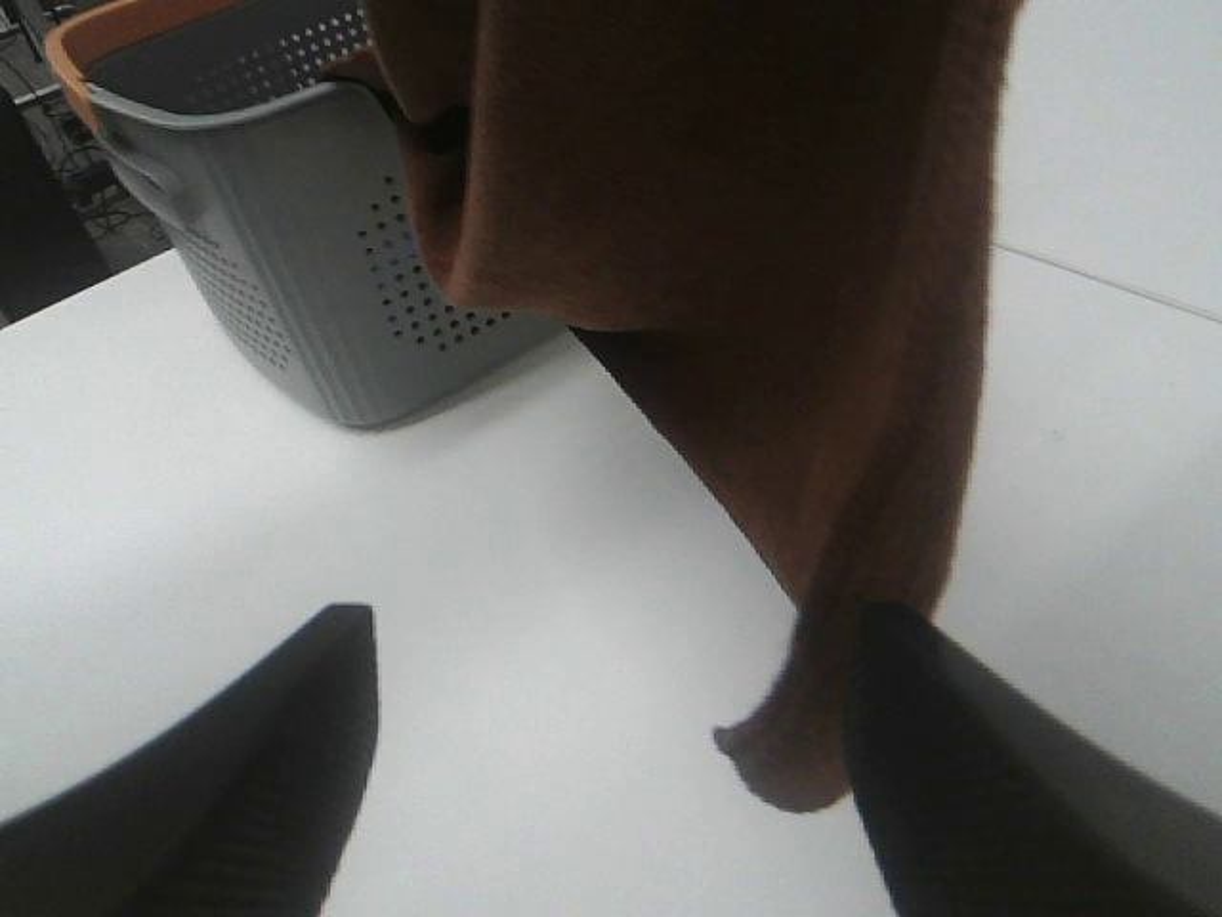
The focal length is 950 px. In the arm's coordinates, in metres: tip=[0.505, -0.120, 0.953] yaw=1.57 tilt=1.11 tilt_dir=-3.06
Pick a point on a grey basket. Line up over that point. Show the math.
Grey basket: at (289, 287)
Going straight down, the gripper lands: below the picture
Error right in the picture ≈ -0.159 m
Error up in the picture ≈ 0.267 m
Picture right, in the arm's axes = (cos(yaw), sin(yaw)) = (cos(1.57), sin(1.57)) = (0.001, 1.000)
Picture up, in the arm's axes = (-sin(yaw), cos(yaw)) = (-1.000, 0.001)
Move = error right × picture right + error up × picture up = -0.159 × (0.001, 1.000) + 0.267 × (-1.000, 0.001) = (-0.267, -0.159) m
Target = tip + move = (0.505, -0.120) + (-0.267, -0.159) = (0.238, -0.279) m
Length of the move = √((-0.267)² + (-0.159)²) = 0.311 m
Already lined up (within 0.02 m)? 0.311 ≥ 0.02, so no
